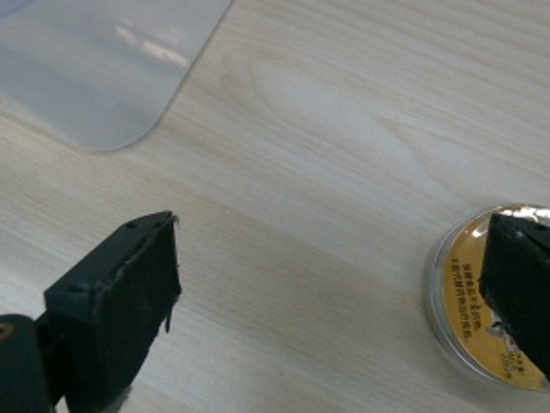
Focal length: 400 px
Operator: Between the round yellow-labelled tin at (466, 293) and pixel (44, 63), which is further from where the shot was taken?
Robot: Pixel (44, 63), by depth.
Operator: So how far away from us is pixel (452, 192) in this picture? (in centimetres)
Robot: The depth is 17.9 cm.
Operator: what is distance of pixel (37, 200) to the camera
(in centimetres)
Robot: 18.5 cm.
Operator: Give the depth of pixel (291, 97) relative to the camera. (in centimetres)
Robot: It's roughly 19.3 cm from the lens.
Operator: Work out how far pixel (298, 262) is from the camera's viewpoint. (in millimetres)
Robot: Around 174 mm.
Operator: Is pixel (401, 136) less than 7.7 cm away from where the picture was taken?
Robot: no
